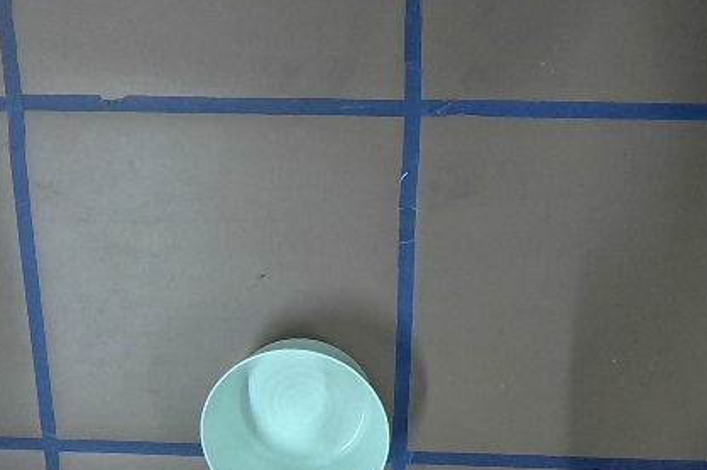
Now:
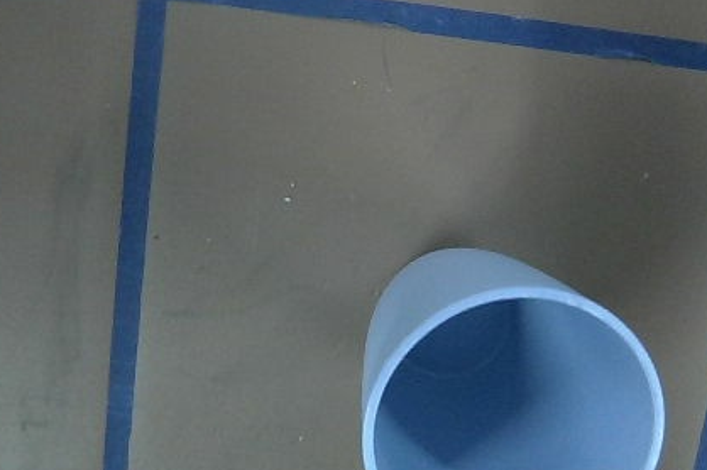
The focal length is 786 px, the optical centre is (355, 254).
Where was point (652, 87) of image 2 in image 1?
out of view
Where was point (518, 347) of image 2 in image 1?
out of view
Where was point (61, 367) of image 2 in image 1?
out of view
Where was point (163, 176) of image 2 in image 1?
out of view
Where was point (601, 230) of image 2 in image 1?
out of view
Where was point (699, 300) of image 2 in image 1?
out of view
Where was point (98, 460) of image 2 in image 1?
[402, 9]
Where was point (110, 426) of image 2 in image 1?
out of view
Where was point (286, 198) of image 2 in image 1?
out of view
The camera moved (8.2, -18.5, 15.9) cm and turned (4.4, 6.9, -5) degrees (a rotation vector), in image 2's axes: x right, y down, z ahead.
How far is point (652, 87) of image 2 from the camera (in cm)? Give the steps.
Same point in image 1: out of view, so can't triangulate
Depth ≈ 28.2 cm
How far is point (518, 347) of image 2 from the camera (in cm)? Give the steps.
Same point in image 1: out of view, so can't triangulate
Depth ≈ 29.2 cm
